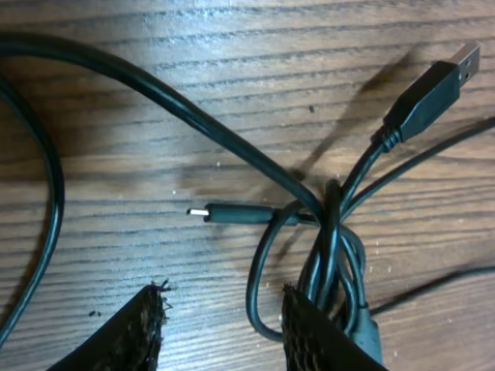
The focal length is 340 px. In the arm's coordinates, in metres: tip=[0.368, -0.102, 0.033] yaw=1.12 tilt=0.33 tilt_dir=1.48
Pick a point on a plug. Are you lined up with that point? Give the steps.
Plug: at (431, 95)
Spot straight below the gripper: (191, 236)
Offset right in the image: about 0.086 m
Offset up in the image: about 0.054 m
Image right, in the arm's axes = (cos(yaw), sin(yaw)) = (cos(1.12), sin(1.12)) = (0.436, 0.900)
Image up, in the arm's axes = (-sin(yaw), cos(yaw)) = (-0.900, 0.436)
Move = offset right * image right + offset up * image up = 0.086 * (0.436, 0.900) + 0.054 * (-0.900, 0.436) = (-0.011, 0.101) m
Goal = tip + move = (0.368, -0.102) + (-0.011, 0.101) = (0.357, -0.001) m
Length of the move = sqrt((-0.011)^2 + 0.101^2) = 0.102 m
Lined up (within 0.02 m)? 0.102 >= 0.02, so no
